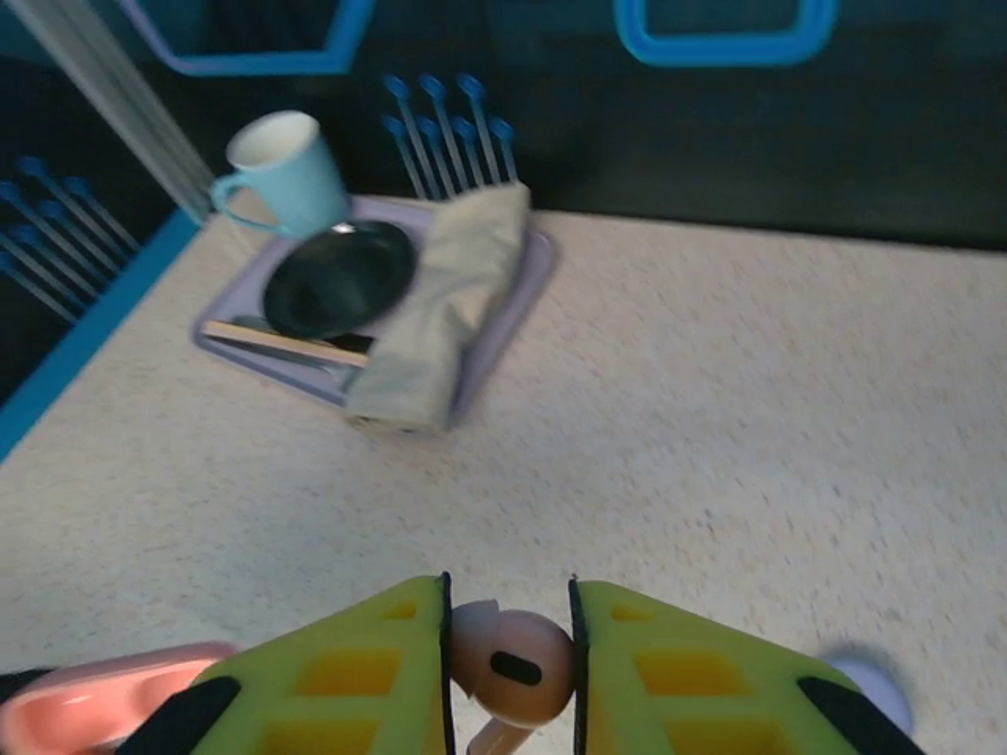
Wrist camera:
If you pan a magnifier upward starting at the photo's bottom edge, which of the salmon-pink earbud near [513, 661] or the blue mug does it pass over first? the salmon-pink earbud
If you slide a sheet of paper down over the printed photo from its top edge, which of the blue mug or the salmon-pink earbud near [513, 661] gets hidden first? the blue mug
After a pan to centre the blue mug that stops halfway, on which side of centre does the blue mug remain, right or left? left
